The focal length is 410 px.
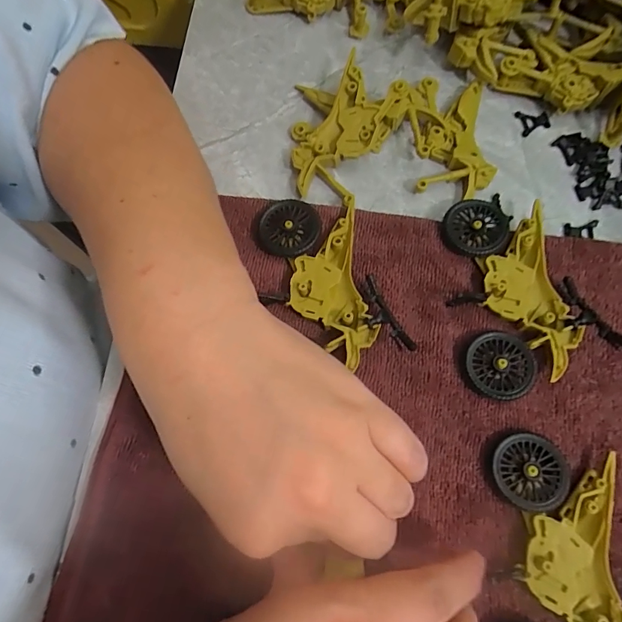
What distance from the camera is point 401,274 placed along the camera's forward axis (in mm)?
248

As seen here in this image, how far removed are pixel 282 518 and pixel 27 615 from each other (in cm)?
14.4

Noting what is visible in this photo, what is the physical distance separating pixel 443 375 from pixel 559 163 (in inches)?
6.81

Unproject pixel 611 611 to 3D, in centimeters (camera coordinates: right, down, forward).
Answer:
(13.7, 13.7, 18.7)

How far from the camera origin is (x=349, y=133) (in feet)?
0.884

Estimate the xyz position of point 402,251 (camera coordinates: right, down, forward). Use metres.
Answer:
(0.056, -0.036, 0.252)

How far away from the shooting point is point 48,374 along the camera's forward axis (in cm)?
19.9

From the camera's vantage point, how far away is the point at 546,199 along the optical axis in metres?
0.268

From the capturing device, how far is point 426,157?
0.898 feet

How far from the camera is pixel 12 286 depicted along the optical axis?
194 mm

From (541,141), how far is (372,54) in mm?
140

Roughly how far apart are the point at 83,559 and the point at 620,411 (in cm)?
28.5

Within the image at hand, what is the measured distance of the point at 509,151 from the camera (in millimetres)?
283

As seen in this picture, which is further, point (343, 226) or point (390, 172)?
point (390, 172)

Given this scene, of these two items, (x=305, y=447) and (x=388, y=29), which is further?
(x=388, y=29)

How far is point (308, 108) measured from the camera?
29.4 centimetres

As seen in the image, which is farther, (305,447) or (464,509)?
(464,509)

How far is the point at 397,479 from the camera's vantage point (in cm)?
16.0

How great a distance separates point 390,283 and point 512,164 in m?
0.123

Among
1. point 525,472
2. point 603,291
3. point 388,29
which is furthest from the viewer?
point 388,29

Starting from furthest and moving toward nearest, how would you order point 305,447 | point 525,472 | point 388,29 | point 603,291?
point 388,29 → point 603,291 → point 525,472 → point 305,447

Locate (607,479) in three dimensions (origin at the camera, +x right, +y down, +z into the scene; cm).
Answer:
(14.6, 8.3, 20.3)

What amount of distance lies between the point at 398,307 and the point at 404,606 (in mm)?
145
